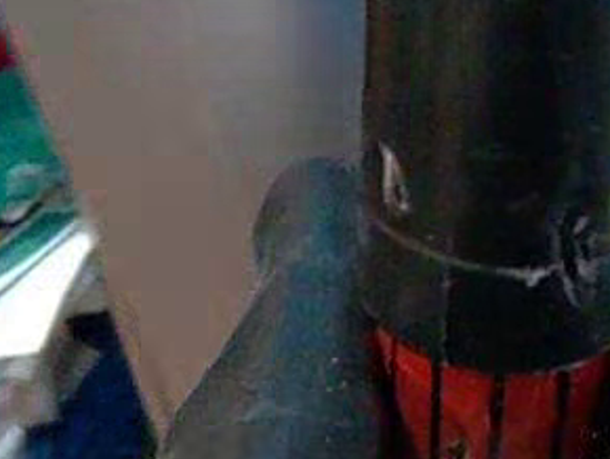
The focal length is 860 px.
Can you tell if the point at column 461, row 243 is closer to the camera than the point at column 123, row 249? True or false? True.
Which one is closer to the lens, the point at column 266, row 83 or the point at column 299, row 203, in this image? The point at column 299, row 203.
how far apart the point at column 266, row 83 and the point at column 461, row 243 Approximately 25.6 cm.
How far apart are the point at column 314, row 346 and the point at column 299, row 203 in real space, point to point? Approximately 2.3 cm.
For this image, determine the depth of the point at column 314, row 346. Approximately 6.4 cm.
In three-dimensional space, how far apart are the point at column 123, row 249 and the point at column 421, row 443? Approximately 29.3 cm.
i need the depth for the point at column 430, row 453 Approximately 6.8 cm.
